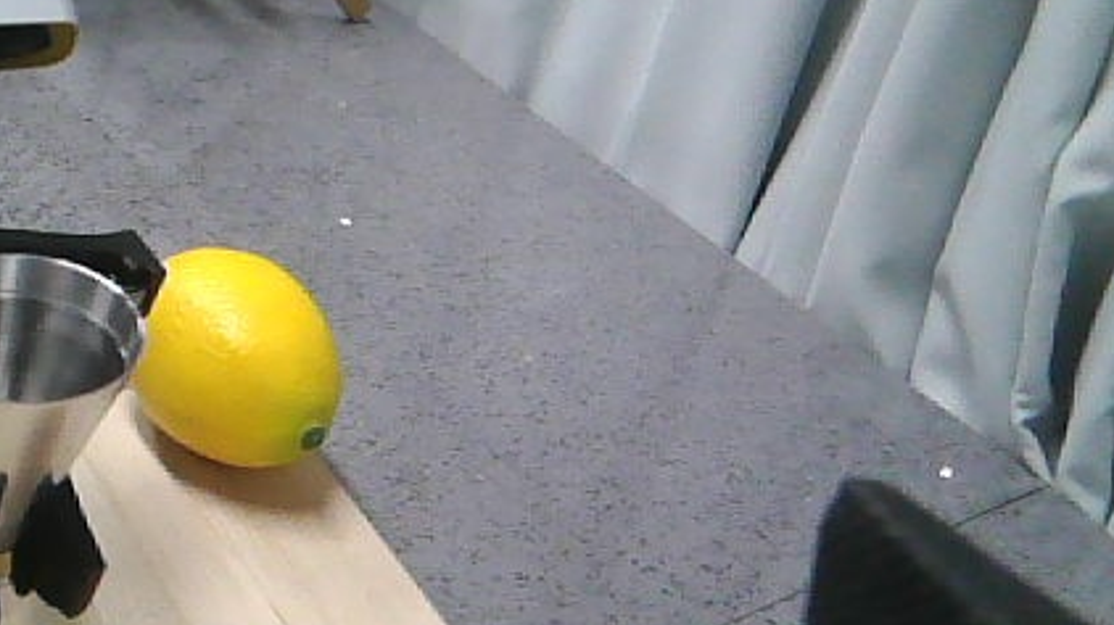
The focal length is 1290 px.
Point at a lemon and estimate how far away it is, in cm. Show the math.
Position in the image: (238, 373)
Endpoints: (210, 458), (276, 261)
Apparent size = sqrt((276 - 210)**2 + (458 - 261)**2) = 208 px
Real size ~ 6.9 cm
Depth = focal length * real size / apparent size = 1290 * 6.9 / 208 = 42.8 cm
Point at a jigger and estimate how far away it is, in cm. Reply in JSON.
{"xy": [22, 341], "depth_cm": 26.8}
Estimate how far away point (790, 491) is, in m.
0.545
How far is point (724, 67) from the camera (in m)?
0.721
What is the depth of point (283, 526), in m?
0.419
